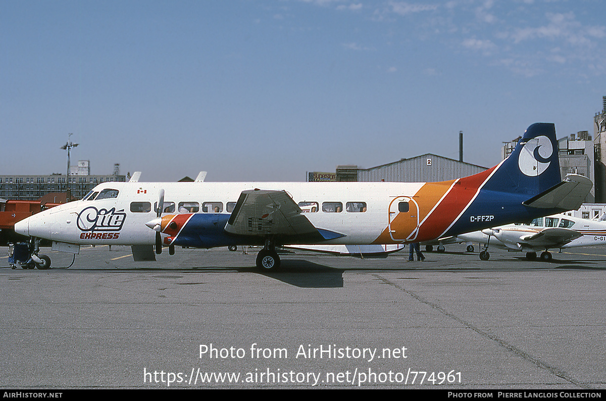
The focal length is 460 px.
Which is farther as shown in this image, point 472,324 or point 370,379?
point 472,324

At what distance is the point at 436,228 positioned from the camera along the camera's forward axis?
16.7m

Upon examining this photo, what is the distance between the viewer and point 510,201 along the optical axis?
54.8 feet

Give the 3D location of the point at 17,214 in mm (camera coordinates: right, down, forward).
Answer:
(-13733, 657, 22266)

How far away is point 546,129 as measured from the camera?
17.2 m

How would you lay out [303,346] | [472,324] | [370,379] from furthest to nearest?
[472,324] > [303,346] > [370,379]

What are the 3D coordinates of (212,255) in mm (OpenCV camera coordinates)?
(-5001, 3009, 25500)

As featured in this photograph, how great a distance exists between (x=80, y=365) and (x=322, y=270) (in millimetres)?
11566

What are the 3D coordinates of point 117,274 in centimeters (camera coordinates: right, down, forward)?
(-589, 235, 1466)

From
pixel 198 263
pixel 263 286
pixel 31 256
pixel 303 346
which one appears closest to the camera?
pixel 303 346

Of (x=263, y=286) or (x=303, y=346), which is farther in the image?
(x=263, y=286)

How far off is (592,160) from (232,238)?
58472 millimetres

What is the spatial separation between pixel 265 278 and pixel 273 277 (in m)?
0.44

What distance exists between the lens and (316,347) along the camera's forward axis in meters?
6.40

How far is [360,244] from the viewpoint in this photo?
55.4 ft

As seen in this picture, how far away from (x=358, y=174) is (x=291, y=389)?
47577mm

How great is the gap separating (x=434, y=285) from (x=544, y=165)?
794 centimetres

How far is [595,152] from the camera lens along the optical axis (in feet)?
209

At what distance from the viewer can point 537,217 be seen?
16.8 metres

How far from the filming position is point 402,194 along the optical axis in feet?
55.6

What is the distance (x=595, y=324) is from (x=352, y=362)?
4.67 m

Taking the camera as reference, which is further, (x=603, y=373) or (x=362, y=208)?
(x=362, y=208)

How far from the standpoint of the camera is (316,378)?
5164 millimetres
